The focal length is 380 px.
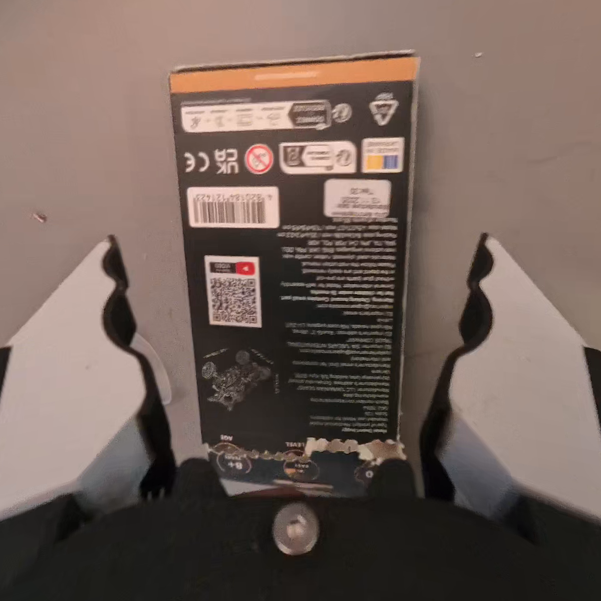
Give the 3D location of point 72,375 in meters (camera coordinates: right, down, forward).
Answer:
(-0.045, 0.014, 0.076)

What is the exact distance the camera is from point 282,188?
145 millimetres

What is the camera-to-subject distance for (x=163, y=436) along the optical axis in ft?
0.26

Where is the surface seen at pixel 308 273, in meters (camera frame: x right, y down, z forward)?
(0.003, -0.012, 0.155)

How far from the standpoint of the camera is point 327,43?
0.15m

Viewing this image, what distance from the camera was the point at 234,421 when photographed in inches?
7.26

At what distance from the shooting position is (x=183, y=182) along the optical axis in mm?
150

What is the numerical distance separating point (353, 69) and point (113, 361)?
121 millimetres

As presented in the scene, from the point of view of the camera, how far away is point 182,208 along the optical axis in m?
0.15

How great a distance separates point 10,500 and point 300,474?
0.15 metres

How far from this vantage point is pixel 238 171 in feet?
0.48

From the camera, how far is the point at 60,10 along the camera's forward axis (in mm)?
154

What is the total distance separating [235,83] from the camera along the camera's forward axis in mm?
134

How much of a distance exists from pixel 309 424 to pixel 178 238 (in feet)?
0.35

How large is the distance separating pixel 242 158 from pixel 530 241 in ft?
0.42

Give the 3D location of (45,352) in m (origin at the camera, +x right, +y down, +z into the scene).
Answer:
(-0.054, 0.011, 0.081)
